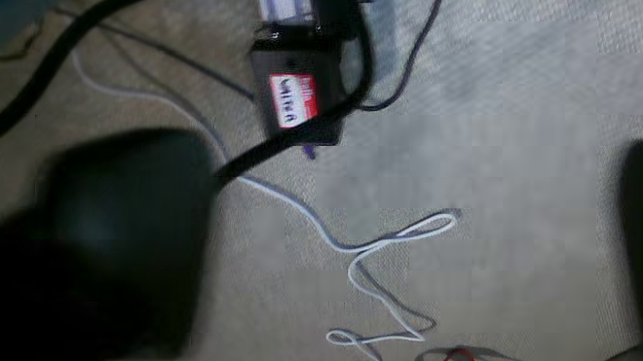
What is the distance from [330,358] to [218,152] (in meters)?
0.534

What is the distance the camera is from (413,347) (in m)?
1.026

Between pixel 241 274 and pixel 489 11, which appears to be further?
pixel 241 274

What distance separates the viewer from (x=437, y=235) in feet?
2.717

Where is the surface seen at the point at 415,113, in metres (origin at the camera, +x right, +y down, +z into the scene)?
(0.124, -0.087, 0.692)

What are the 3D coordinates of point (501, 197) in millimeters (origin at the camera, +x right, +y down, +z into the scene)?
(268, 24, 764)

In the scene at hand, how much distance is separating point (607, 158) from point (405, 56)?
32.2 centimetres

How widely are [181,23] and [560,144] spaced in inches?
19.54

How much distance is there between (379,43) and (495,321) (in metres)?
0.588

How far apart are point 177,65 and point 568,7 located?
45.9 cm

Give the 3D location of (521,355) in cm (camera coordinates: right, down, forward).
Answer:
(40.5, 35.6, 101.4)

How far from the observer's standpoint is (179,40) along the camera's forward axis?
661mm

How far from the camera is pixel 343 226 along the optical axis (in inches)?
32.96

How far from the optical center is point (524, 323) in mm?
949

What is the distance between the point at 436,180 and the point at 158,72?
38.6 cm

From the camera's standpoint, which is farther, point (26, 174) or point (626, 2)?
point (26, 174)

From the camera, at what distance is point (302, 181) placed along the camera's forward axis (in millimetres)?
787

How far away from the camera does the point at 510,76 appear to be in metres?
0.642

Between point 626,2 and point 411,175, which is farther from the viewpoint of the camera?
point 411,175

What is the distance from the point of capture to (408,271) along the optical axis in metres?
0.889

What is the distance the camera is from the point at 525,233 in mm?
804
